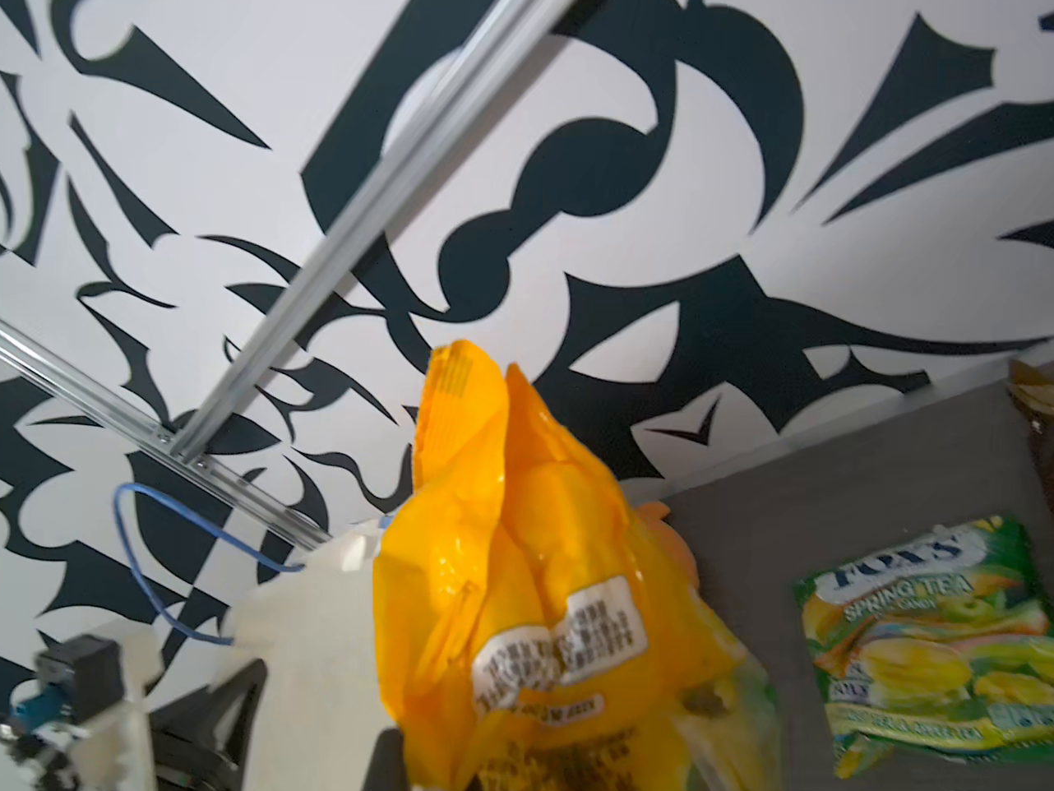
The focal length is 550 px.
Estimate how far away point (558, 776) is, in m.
0.089
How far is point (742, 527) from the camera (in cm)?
50.5
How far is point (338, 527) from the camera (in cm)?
85.2
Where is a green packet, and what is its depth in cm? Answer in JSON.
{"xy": [953, 671], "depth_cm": 31.8}
